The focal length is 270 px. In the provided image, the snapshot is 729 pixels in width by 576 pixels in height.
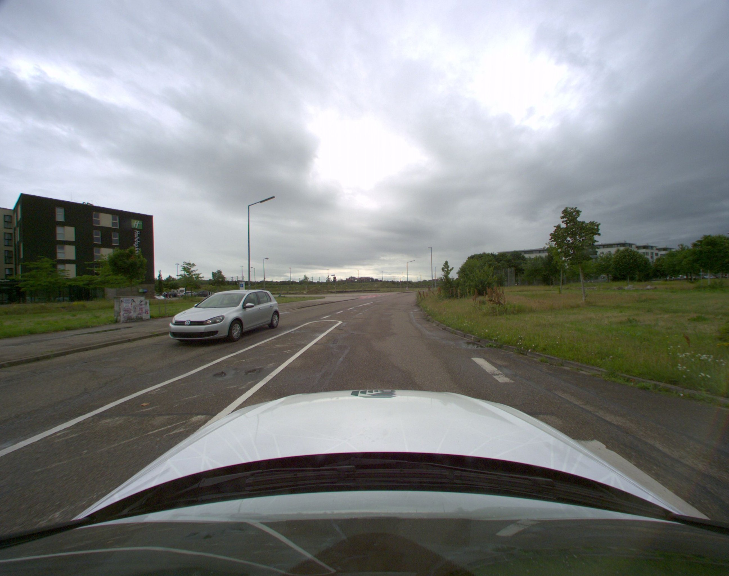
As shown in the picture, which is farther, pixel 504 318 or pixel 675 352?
pixel 504 318

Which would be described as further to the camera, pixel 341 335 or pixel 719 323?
pixel 341 335

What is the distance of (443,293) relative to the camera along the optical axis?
24431 millimetres

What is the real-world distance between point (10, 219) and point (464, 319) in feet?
253

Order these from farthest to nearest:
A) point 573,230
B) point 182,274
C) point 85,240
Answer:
point 85,240
point 182,274
point 573,230

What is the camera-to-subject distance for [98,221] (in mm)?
47011

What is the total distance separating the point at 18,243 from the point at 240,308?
63913mm

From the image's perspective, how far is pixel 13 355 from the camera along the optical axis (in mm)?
5857

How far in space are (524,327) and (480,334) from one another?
5.55 feet

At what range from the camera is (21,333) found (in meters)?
8.74

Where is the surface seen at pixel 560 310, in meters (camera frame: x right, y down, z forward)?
(8.51, 1.07, 12.15)

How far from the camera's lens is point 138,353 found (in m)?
6.26

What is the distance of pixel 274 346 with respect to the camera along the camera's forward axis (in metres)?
6.81

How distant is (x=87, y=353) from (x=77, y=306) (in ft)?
74.6

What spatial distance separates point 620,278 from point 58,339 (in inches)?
4099

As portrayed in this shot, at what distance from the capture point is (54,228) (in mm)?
42724

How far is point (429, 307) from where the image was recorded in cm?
1561

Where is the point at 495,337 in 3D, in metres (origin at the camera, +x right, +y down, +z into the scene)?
(3.27, 1.32, 7.06)

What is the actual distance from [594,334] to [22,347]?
1385 cm

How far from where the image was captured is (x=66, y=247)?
43753mm

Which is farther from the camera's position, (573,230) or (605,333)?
(573,230)

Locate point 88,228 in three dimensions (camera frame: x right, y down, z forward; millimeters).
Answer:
(-47295, -9669, 45850)

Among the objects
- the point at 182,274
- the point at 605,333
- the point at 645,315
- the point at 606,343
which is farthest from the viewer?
the point at 182,274
